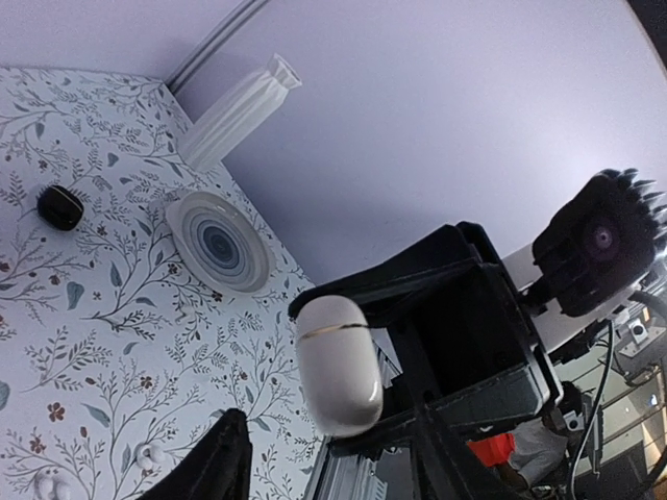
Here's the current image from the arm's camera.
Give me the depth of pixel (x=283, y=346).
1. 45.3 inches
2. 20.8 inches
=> 2.
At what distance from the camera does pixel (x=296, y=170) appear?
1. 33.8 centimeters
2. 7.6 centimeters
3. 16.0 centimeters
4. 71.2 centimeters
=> 4.
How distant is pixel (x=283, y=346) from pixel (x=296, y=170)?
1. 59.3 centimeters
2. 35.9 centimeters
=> 2.
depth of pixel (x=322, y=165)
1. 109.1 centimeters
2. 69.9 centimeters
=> 2.
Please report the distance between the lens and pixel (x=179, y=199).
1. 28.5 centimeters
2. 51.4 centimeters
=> 2.
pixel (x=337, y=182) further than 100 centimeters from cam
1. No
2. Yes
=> 1.
